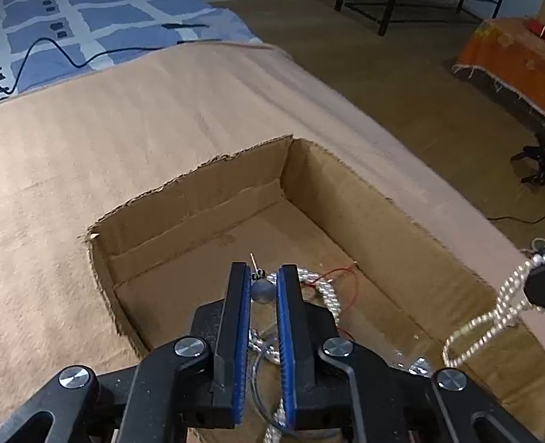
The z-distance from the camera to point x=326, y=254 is 274mm.
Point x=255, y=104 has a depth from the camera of 396mm.
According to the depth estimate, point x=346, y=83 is 1167mm from the camera.
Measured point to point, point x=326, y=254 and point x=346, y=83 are 1037mm apart.
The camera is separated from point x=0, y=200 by 255mm.
